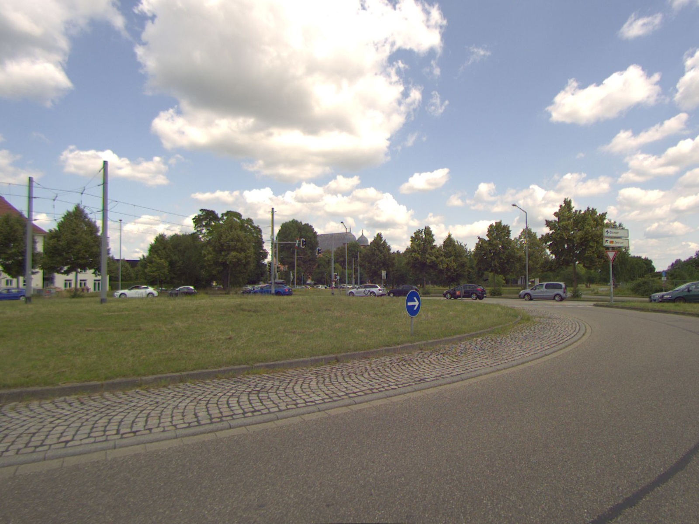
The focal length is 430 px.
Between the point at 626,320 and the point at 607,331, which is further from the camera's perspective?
the point at 626,320

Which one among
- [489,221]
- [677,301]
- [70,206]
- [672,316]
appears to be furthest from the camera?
[70,206]

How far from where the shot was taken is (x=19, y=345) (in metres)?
7.94

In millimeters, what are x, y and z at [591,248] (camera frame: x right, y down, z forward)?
(24474, -1302, 42559)

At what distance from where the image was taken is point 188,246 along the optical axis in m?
75.7

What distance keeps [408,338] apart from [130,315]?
8.68m

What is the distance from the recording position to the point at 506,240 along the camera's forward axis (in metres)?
51.9

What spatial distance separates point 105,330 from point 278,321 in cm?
397

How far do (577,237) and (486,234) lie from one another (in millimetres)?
11070

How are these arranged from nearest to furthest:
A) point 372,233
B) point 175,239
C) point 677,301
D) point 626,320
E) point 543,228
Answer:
point 626,320, point 677,301, point 543,228, point 372,233, point 175,239

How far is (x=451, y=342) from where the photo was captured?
889 centimetres

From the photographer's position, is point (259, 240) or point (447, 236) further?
point (259, 240)

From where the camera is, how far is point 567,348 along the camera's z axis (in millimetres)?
8637

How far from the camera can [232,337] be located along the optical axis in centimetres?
874

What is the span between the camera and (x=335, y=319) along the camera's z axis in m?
11.6

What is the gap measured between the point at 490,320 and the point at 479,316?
814mm

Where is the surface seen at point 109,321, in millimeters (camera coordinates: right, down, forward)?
(-6095, 1452, 11229)

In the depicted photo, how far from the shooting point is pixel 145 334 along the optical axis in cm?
904

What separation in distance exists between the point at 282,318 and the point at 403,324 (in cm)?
344

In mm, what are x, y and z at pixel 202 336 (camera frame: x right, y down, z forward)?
(-2946, 1440, 8737)

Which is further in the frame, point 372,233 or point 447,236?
point 372,233

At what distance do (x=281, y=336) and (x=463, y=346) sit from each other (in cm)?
363

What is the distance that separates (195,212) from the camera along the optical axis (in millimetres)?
70813
